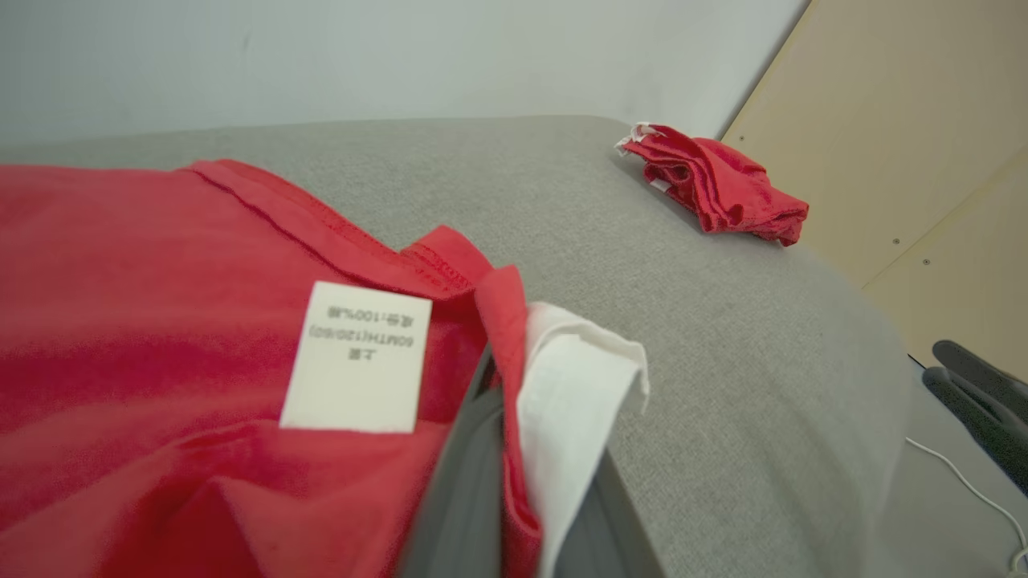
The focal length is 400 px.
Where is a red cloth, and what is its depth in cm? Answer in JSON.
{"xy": [719, 183], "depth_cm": 33.9}
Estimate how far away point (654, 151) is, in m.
0.365
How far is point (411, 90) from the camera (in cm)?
56.4
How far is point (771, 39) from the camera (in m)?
1.097
